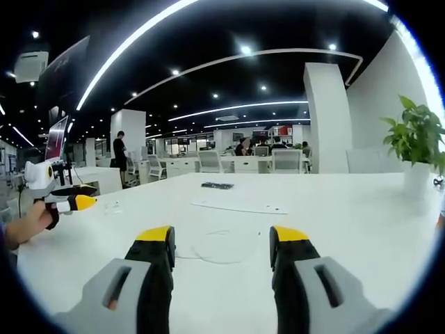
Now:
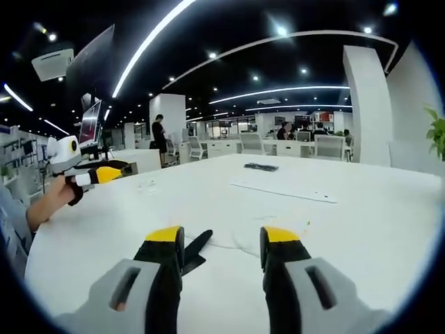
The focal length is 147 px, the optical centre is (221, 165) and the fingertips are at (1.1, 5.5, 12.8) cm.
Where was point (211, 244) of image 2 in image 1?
[176, 256]
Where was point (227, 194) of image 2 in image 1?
[186, 213]
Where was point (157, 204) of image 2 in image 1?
[124, 224]
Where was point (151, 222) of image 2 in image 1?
[118, 241]
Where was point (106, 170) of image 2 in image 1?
[82, 199]
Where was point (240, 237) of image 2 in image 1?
[200, 249]
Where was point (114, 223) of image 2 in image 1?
[88, 243]
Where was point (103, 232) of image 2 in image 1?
[80, 251]
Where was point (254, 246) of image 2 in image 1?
[213, 256]
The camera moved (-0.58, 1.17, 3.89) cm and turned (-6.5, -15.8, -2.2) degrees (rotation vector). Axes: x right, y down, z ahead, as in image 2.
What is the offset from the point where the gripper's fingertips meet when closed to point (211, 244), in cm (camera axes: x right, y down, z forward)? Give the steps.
In image 1: (176, 256)
Lens distortion: too large to triangulate
Estimated depth: about 18.3 cm
Right of the camera: about -1.5 cm
Down from the camera: about 11.1 cm
From the fingertips = (right, down, depth) - fingertips = (-1.5, 11.1, 18.3) - (1.1, 5.5, 12.8) = (-2.6, 5.6, 5.5) cm
Between the fingers? no
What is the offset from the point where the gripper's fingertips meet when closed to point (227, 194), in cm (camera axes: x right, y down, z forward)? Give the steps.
In image 1: (186, 213)
Lens distortion: small
Corrected for the turn = (186, 213) rotated by (6.5, 15.8, 2.2) degrees = (226, 193)
Parallax in x = 226 - 227 = -1 px, too small to triangulate
Estimated depth: about 36.6 cm
Right of the camera: about 1.3 cm
Down from the camera: about 7.4 cm
From the fingertips = (right, down, depth) - fingertips = (1.3, 7.4, 36.6) - (1.1, 5.5, 12.8) = (0.2, 1.9, 23.8) cm
Between the fingers? no
